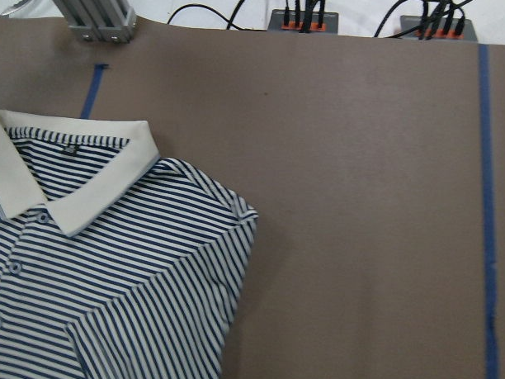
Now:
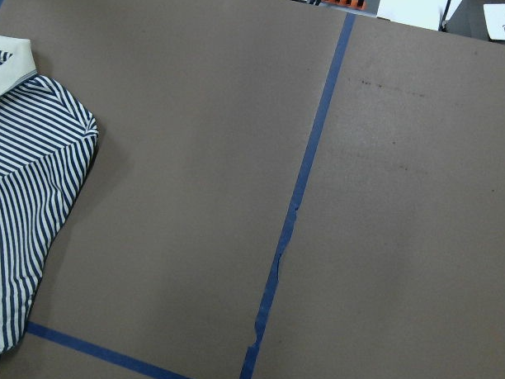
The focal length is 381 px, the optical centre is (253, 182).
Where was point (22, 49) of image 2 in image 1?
[141, 131]
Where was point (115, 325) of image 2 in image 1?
out of view
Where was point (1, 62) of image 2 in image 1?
[117, 150]
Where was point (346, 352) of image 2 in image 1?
out of view
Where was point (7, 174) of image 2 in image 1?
[154, 276]
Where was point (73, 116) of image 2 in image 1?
[213, 197]
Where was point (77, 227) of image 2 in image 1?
[251, 324]
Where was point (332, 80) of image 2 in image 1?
[486, 115]
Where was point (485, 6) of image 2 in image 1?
out of view
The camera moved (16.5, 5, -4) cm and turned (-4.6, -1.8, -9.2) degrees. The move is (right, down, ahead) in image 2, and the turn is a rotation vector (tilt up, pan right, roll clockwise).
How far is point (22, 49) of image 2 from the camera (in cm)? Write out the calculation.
Same point in image 1: (141, 131)
Lens distortion: small
With the camera's turn undone = (141, 131) rotated by (4.6, 1.8, 9.2) degrees = (164, 84)
Parallax in x = 164 - 22 = 142 px
Pixels from centre = 164 - 253 = -89 px
Depth = (focal length × move right - pixels from centre × move ahead) / parallax = (381 × 16.5 - (-89) × (-4)) / 142 = (6286.5 - 356) / 142 = 5930.5 / 142 = 41.8 cm
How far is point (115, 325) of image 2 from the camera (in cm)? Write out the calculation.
Same point in image 1: out of view, so can't triangulate
Depth ≈ 34.9 cm
